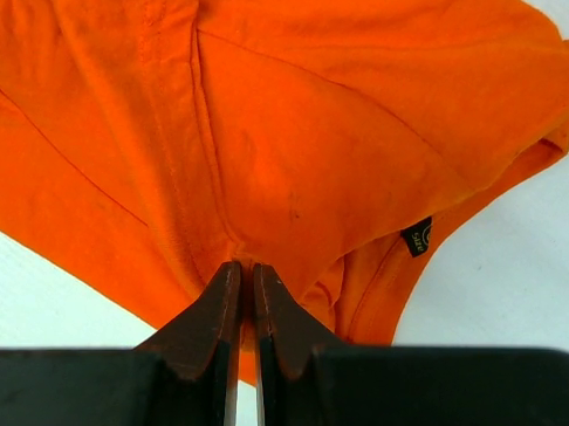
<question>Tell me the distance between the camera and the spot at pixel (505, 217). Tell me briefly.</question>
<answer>Close to 237 millimeters.</answer>
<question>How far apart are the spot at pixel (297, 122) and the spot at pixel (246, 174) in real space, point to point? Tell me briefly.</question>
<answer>It comes to 33 millimeters.</answer>
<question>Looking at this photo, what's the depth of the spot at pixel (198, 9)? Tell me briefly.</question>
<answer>That's 193 millimeters.</answer>
